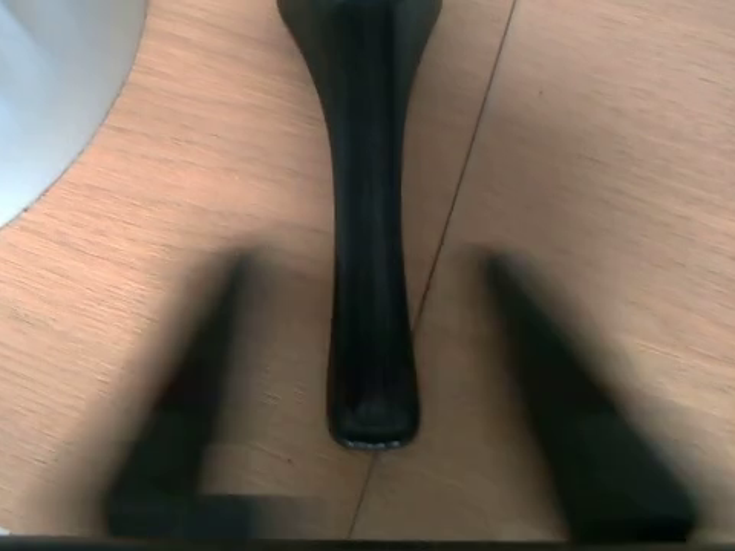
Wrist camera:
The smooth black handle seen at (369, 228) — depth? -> Approx. 13.2 centimetres
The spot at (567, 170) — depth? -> Approx. 15.2 centimetres
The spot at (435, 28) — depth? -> Approx. 15.9 centimetres
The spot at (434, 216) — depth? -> Approx. 14.8 centimetres
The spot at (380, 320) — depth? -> Approx. 13.0 centimetres
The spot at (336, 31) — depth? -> Approx. 13.4 centimetres
